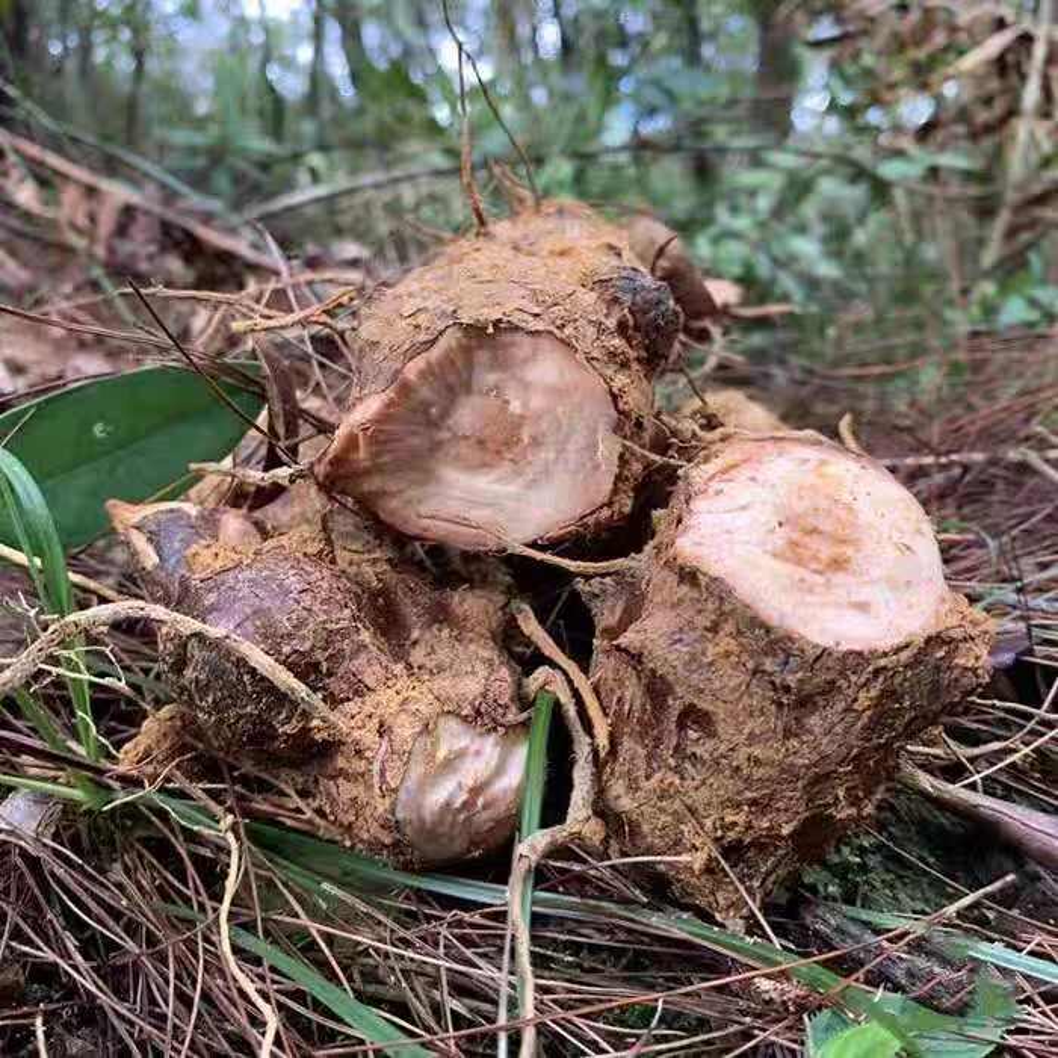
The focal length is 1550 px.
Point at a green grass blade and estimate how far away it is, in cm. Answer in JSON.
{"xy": [371, 874], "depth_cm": 32.5}
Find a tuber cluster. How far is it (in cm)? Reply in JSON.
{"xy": [570, 457], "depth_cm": 32.7}
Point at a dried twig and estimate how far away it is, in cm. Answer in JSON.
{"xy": [569, 670], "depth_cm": 33.1}
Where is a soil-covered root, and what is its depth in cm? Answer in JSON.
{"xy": [773, 661], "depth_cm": 29.3}
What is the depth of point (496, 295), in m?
0.329
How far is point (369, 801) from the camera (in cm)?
31.6
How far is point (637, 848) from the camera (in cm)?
31.8
